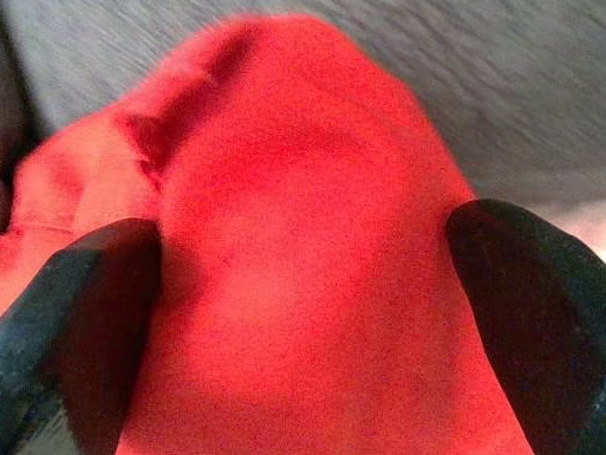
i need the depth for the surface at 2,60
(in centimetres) 16.0cm
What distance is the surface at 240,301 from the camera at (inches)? 3.4in
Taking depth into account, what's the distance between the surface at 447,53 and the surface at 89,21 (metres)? 0.097m
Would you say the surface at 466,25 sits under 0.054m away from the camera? no
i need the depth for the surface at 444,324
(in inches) 3.8in
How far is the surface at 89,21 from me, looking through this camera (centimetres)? 12.8cm
